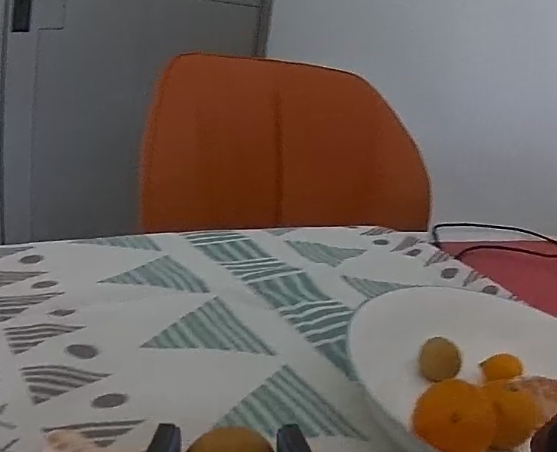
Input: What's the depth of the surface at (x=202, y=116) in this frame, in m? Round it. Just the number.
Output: 0.73
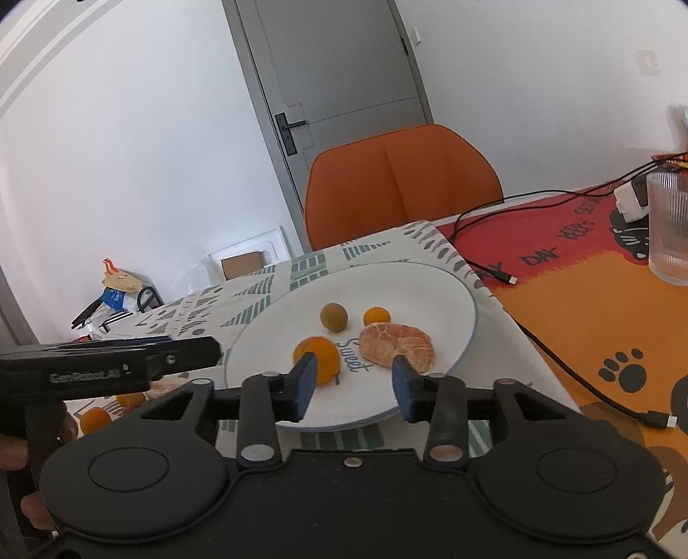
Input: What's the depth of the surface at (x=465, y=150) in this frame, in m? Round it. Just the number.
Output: 0.70
